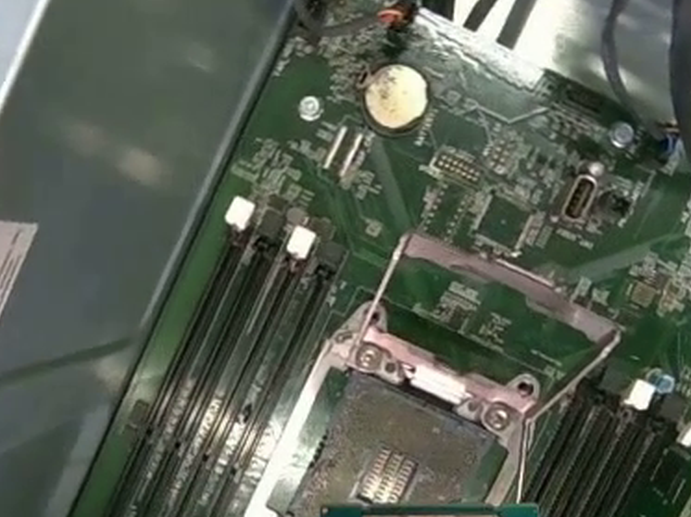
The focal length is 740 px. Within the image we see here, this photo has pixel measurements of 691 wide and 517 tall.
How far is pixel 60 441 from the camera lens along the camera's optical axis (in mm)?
216

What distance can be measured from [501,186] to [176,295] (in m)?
0.11

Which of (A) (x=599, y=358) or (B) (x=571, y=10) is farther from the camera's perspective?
(B) (x=571, y=10)

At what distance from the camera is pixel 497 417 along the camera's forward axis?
0.766 ft

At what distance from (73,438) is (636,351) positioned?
0.18 metres

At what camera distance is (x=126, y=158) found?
0.559 ft

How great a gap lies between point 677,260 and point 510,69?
0.08 metres

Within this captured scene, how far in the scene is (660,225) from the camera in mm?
238

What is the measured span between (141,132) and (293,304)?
0.288 ft

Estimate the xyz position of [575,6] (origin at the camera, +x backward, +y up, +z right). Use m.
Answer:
(-0.253, 0.086, 0.079)

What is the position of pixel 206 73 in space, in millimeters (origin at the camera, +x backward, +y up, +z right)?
(-195, 48, -36)

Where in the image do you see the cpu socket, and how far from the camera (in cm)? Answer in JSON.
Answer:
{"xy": [388, 449], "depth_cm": 23.8}

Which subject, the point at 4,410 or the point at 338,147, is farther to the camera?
the point at 338,147

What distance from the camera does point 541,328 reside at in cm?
23.9

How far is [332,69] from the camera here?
0.24 metres

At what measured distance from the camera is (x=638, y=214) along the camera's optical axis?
23.8 centimetres

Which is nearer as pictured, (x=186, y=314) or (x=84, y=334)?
(x=84, y=334)

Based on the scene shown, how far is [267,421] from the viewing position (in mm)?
242
